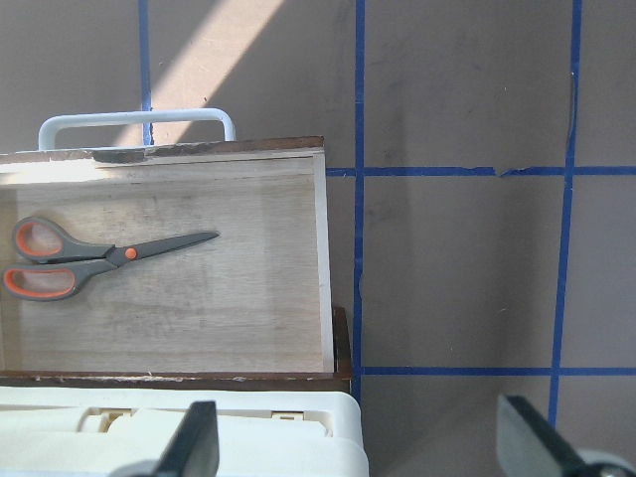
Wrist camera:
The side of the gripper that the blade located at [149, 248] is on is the left.
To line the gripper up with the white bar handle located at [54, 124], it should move 238 millimetres left and 130 millimetres up.
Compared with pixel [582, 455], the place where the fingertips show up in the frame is higher.
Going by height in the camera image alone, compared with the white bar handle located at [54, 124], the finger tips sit lower.
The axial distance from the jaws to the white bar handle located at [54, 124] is 239 millimetres.
